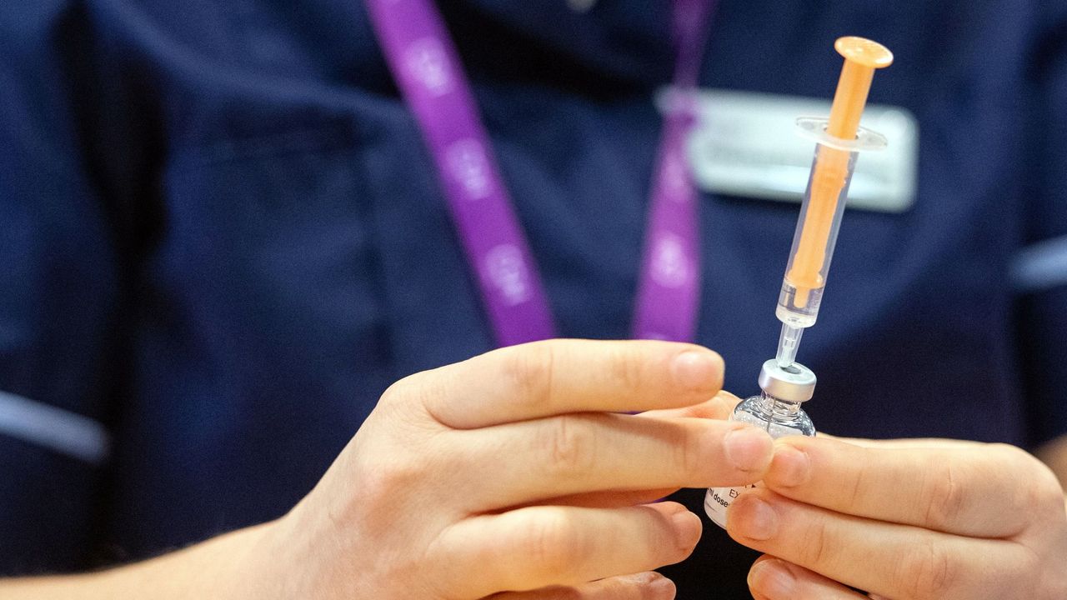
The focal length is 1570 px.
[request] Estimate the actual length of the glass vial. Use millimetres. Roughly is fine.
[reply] 40 mm or so.
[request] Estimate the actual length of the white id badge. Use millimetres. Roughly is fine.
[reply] 83 mm or so.
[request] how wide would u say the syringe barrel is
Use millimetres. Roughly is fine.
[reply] Somewhere near 9 mm.
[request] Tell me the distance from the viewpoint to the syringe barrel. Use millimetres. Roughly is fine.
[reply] The depth is 341 mm.
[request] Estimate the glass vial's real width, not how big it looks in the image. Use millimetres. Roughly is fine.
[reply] Approximately 18 mm.
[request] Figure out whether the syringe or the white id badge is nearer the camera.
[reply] The syringe is in front.
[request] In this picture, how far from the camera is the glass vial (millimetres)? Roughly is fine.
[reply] Roughly 350 mm from the viewpoint.
